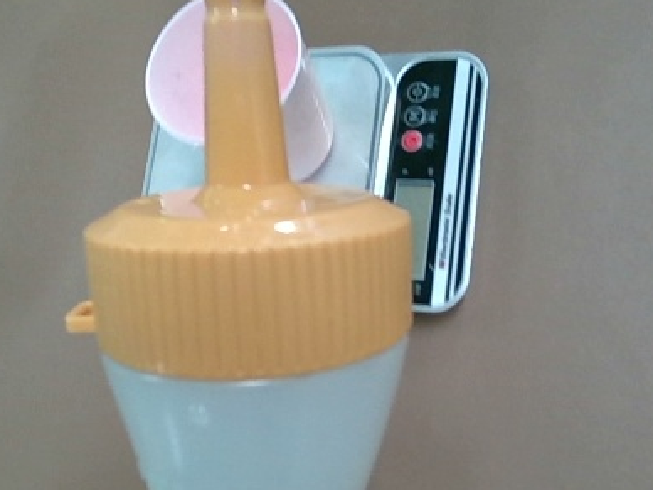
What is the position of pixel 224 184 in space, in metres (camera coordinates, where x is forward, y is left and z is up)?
(0.103, 0.016, 0.009)

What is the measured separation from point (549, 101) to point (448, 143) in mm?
63

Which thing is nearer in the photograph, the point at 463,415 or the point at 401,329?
the point at 401,329

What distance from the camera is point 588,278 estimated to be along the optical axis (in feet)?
1.12

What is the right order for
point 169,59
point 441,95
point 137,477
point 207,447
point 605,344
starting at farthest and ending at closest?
point 137,477 → point 441,95 → point 605,344 → point 169,59 → point 207,447

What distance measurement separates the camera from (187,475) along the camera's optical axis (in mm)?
97

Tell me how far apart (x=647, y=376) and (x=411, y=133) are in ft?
0.59

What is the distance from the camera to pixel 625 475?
313mm

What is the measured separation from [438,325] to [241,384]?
0.932ft

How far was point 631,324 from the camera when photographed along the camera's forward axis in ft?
1.08

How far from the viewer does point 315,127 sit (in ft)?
1.09

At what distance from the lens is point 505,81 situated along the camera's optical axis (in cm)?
38.3

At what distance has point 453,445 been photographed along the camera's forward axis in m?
0.34

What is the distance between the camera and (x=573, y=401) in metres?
0.33

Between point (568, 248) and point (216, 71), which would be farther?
point (568, 248)

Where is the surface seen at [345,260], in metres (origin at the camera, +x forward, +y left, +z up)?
(0.089, -0.003, -0.002)

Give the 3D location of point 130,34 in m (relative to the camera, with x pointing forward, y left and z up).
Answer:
(0.483, 0.140, 0.150)

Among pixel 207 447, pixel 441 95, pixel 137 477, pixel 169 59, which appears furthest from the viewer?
pixel 137 477

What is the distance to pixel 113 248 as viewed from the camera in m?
0.09

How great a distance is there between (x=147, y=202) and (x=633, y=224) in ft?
1.00

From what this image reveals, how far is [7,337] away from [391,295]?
43.5 cm
